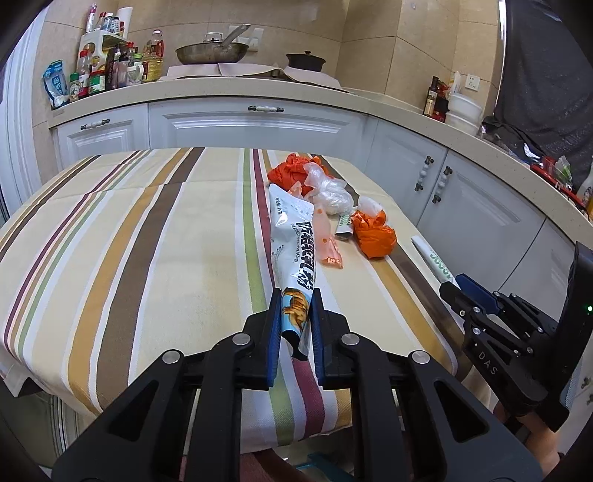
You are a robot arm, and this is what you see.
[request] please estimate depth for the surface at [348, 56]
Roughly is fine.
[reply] 97 centimetres
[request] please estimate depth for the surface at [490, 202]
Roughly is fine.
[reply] 42 centimetres
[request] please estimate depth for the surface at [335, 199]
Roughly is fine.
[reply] 29 centimetres
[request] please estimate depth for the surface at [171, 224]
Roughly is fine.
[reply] 24 centimetres
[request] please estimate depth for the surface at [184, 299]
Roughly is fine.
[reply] 17 centimetres
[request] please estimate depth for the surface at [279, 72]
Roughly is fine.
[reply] 65 centimetres
